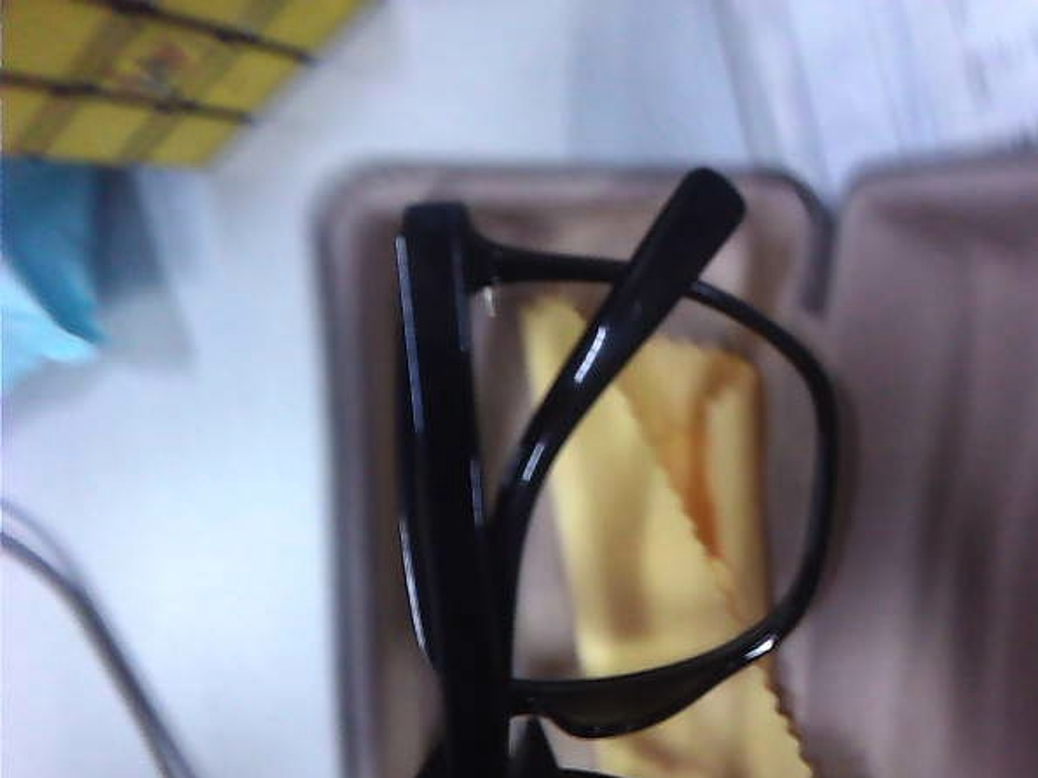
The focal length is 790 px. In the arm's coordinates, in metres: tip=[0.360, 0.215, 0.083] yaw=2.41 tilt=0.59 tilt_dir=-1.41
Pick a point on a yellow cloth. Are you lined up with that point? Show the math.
Yellow cloth: at (655, 524)
Spot straight below the gripper: (554, 671)
Gap right in the image: about 0.010 m
Gap up in the image: about 0.020 m
Image right, in the arm's axes = (cos(yaw), sin(yaw)) = (cos(2.41), sin(2.41)) = (-0.744, 0.668)
Image up, in the arm's axes = (-sin(yaw), cos(yaw)) = (-0.668, -0.744)
Move = gap right * image right + gap up * image up = 0.010 * (-0.744, 0.668) + 0.020 * (-0.668, -0.744) = (-0.021, -0.008) m
Target = tip + move = (0.360, 0.215) + (-0.021, -0.008) = (0.339, 0.207) m
Distance to move = sqrt((-0.021)^2 + (-0.008)^2) = 0.022 m
Lined up (within 0.02 m)? 0.022 >= 0.02, so no
